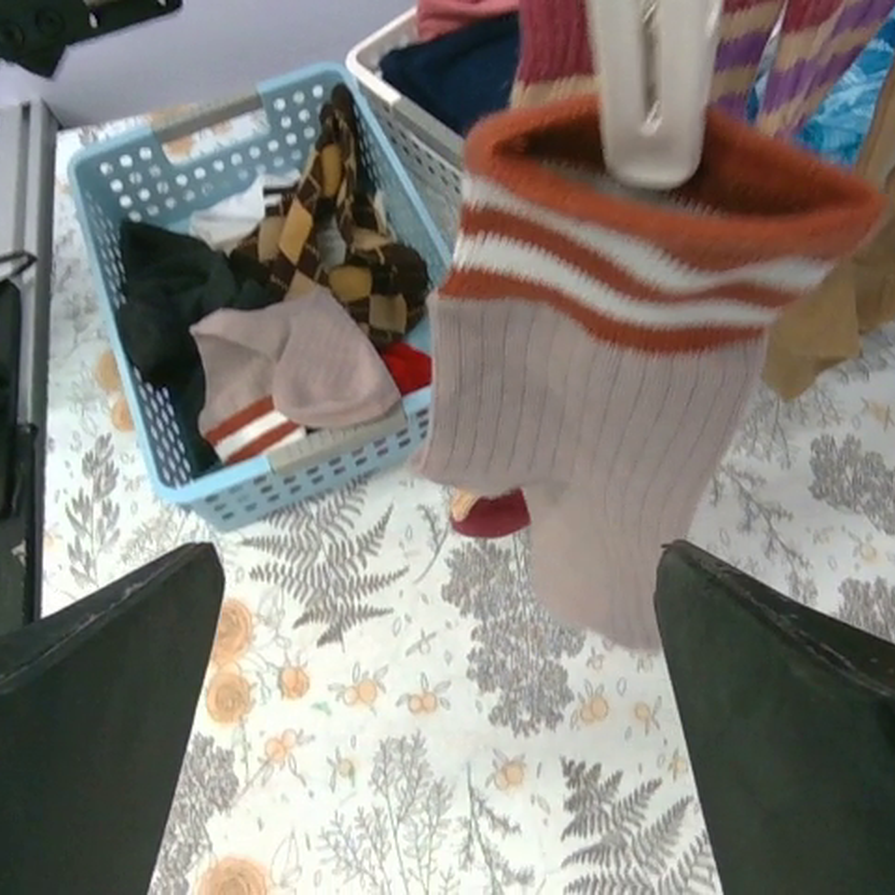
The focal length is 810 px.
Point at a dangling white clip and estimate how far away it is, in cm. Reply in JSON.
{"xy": [647, 103], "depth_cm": 12.8}
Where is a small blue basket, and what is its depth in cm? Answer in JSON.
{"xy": [137, 185], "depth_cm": 59.3}
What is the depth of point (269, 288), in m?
0.530
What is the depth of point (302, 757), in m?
0.457
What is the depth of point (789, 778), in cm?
9.2
